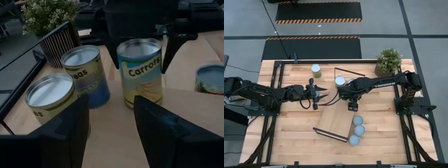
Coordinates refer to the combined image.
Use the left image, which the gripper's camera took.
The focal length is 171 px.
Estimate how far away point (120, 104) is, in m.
0.31
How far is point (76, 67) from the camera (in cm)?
26.8
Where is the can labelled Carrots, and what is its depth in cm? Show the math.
Position in the image: (140, 71)
Edges: (121, 75), (160, 70)
Apparent size = √((160 − 121)² + (75 − 70)²) = 39 px
Real size ≈ 5.9 cm
Depth = focal length × real size ÷ apparent size = 171 × 5.9 ÷ 39 = 25.9 cm
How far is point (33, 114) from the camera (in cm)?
40.8
